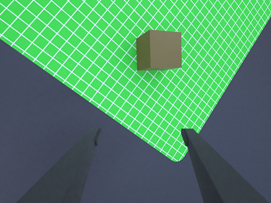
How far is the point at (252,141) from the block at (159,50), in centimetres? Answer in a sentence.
My estimate is 20.9 cm.
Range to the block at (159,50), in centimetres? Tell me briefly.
Depth: 16.5 cm.
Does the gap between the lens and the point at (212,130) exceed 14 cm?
yes
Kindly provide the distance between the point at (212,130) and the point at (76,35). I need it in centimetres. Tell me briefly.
Just about 19.6 cm.
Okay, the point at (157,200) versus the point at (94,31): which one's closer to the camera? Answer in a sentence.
The point at (94,31) sits closer.
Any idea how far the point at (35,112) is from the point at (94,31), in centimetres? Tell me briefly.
roughly 9.2 cm
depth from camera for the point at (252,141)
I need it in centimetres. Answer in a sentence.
The depth is 26.8 cm.
